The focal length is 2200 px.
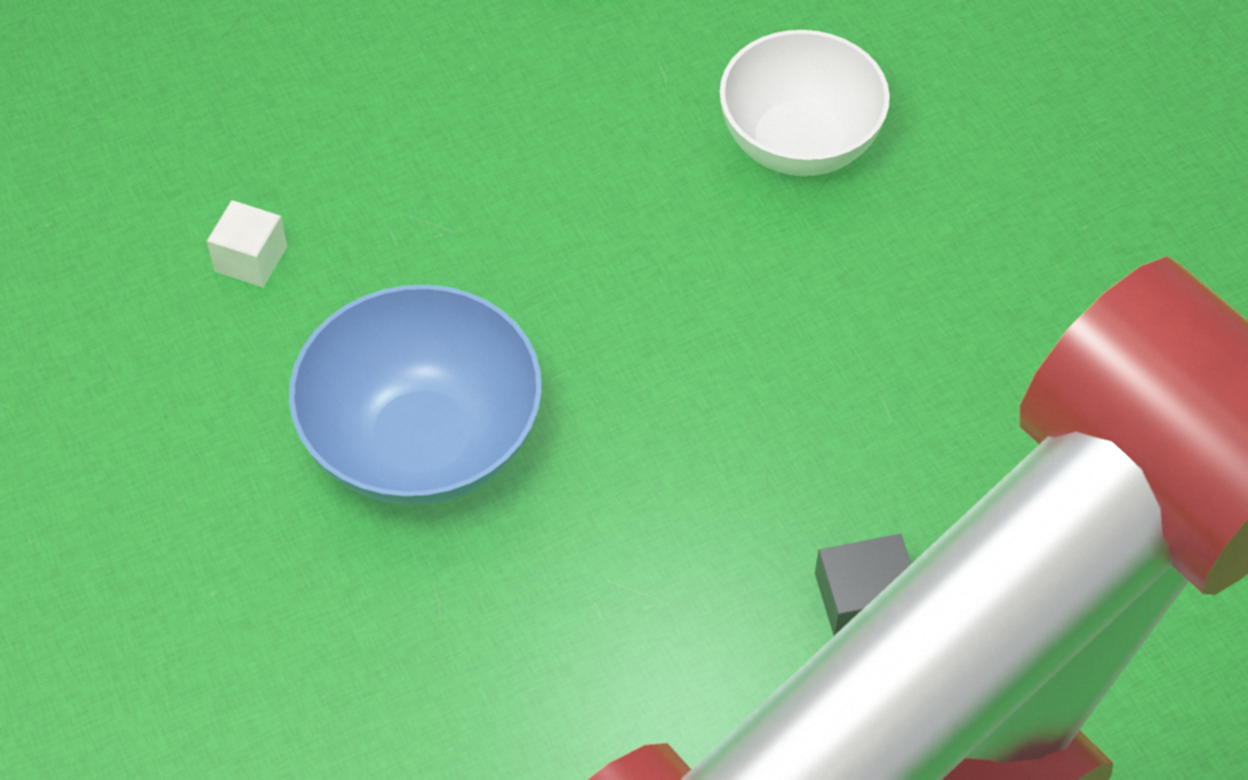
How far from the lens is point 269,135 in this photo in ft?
4.891

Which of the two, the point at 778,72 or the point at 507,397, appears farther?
the point at 778,72

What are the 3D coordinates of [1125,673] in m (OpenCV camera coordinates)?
(0.290, 0.164, 1.274)

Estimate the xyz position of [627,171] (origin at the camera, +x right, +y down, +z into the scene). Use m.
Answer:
(0.002, -0.147, 1.475)

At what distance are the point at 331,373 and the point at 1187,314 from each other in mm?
624

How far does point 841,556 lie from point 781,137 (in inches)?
13.26

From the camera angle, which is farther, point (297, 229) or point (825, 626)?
point (297, 229)

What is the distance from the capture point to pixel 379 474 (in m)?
1.339

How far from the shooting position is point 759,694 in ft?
4.153

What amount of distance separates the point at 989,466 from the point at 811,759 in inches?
19.77

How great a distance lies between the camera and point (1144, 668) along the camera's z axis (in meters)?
1.276

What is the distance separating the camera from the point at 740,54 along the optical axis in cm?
146.9

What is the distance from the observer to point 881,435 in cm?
136.2

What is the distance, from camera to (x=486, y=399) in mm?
1366

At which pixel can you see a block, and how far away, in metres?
[857, 575], 1.274 metres

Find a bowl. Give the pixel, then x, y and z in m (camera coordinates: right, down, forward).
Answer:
[803,101], at (0.123, -0.196, 1.502)

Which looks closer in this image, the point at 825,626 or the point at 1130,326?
the point at 1130,326

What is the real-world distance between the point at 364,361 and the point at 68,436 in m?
0.187

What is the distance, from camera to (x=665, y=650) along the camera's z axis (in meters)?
1.281
